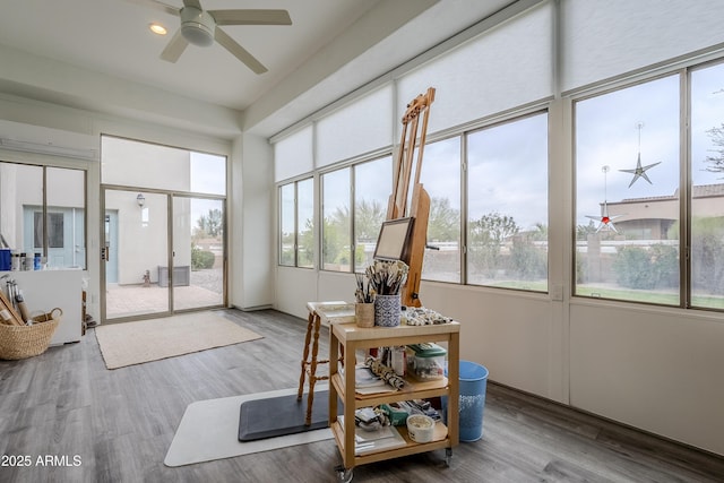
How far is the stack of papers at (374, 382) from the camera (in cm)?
189.3
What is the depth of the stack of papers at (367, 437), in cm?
186.7
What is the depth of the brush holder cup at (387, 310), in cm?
179.4
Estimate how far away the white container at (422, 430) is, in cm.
188.9
